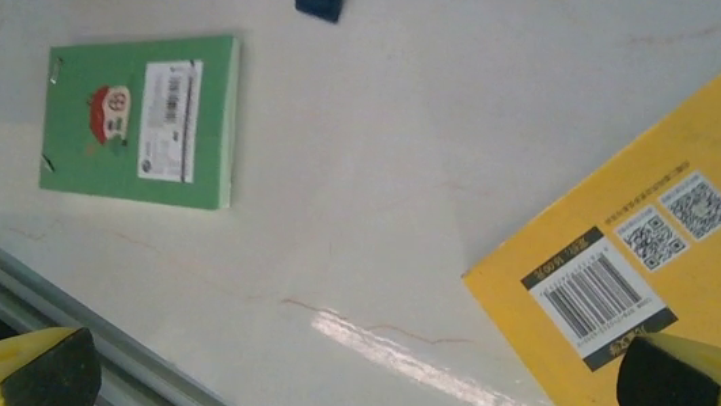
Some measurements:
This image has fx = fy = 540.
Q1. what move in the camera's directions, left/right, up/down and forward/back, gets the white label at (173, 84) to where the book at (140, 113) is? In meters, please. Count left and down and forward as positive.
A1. (0.022, 0.014, 0.010)

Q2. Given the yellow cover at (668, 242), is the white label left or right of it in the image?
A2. left

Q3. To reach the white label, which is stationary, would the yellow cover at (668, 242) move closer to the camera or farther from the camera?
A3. farther

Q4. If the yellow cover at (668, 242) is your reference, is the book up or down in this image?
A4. up

